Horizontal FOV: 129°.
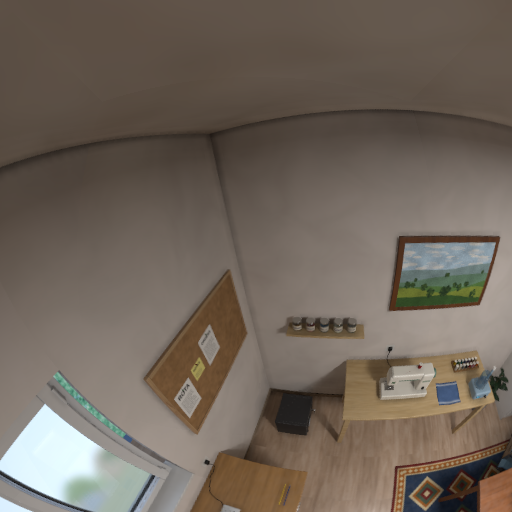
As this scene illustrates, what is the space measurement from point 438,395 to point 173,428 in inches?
75.20

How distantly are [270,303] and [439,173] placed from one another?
59.11 inches

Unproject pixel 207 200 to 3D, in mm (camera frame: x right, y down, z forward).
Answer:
(-283, -324, 1283)

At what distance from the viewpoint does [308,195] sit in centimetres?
128.8

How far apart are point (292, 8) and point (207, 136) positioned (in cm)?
123.2

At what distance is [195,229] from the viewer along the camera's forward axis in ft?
3.847

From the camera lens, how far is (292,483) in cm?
92.9

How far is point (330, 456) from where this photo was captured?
1512 millimetres

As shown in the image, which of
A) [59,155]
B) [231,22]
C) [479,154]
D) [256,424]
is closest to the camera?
[231,22]

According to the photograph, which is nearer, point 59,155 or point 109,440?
point 59,155

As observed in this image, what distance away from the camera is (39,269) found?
424mm

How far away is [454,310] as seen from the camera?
127.0 cm

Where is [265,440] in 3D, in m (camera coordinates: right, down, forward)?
(0.098, 1.908, 1.818)

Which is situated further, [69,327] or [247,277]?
[247,277]

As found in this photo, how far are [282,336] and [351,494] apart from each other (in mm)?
1741

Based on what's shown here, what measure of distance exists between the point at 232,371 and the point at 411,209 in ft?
5.313

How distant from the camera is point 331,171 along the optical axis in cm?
118.0

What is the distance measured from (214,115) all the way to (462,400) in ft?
8.200

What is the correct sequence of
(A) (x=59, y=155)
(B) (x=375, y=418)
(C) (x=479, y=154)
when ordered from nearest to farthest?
(A) (x=59, y=155), (C) (x=479, y=154), (B) (x=375, y=418)

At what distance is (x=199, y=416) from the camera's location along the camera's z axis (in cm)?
105.9

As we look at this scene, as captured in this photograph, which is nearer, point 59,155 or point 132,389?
point 59,155

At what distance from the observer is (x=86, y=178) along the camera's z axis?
564mm

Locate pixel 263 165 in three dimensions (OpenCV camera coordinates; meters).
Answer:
(0.045, -0.538, 1.284)
